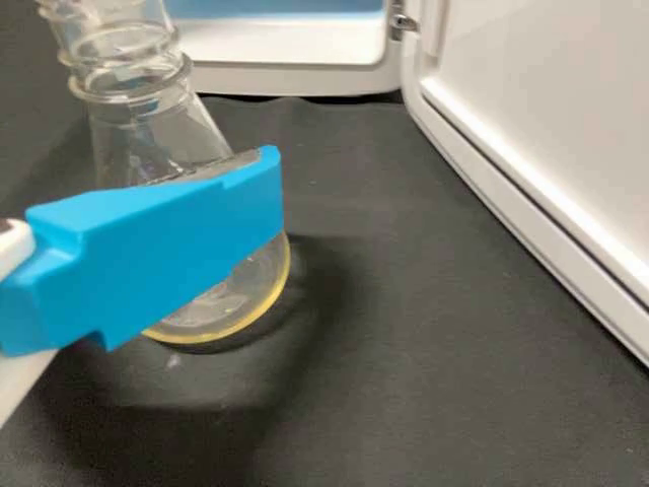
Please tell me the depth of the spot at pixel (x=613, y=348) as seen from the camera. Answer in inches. 7.3 inches
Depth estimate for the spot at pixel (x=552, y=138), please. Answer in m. 0.189 meters
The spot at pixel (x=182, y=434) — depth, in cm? 17.0 centimeters
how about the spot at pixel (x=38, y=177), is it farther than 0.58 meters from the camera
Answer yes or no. No
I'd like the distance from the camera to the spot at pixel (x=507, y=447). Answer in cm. 15.9 centimeters
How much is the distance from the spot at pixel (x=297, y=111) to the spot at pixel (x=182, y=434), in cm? 25.1 centimeters
